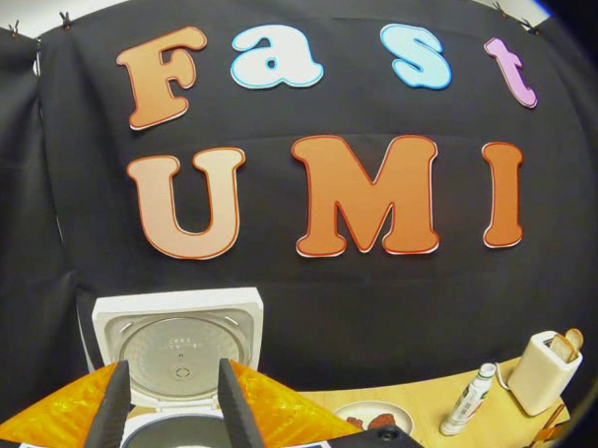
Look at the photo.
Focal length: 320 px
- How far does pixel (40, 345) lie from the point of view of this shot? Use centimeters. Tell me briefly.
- The depth of pixel (40, 345) is 60.9 cm.
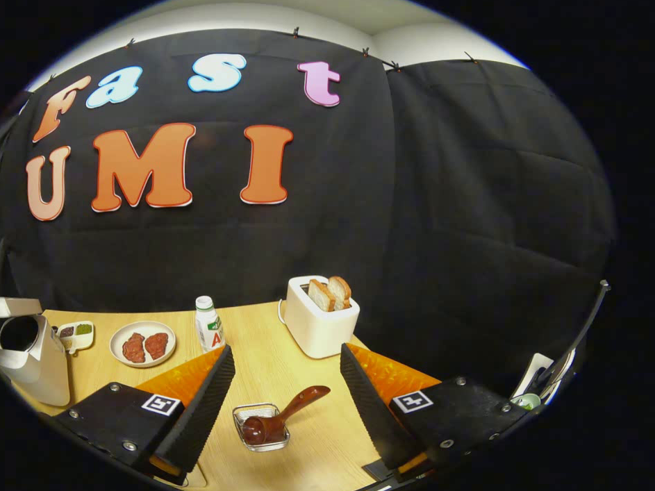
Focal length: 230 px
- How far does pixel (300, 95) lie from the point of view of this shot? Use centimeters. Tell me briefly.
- The depth of pixel (300, 95) is 64.2 cm.
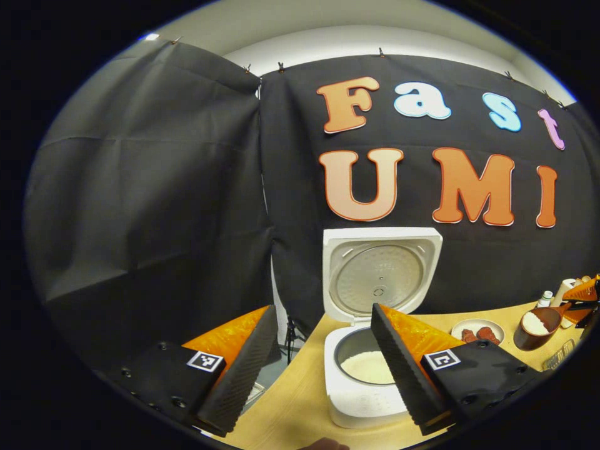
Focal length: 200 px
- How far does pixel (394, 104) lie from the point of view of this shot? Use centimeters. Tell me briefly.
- The depth of pixel (394, 104) is 61.3 cm.
